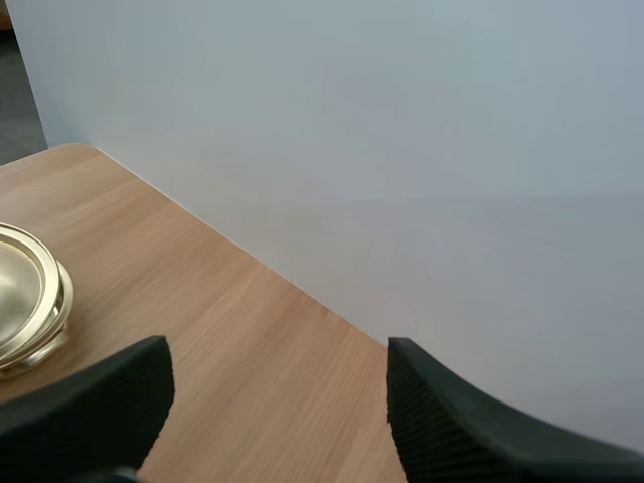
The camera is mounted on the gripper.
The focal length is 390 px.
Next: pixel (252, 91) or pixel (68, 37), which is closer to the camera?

pixel (252, 91)

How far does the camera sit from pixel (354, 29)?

14.6 in

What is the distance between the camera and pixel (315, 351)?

22.6 in

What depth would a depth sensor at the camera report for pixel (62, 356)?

18.2 in

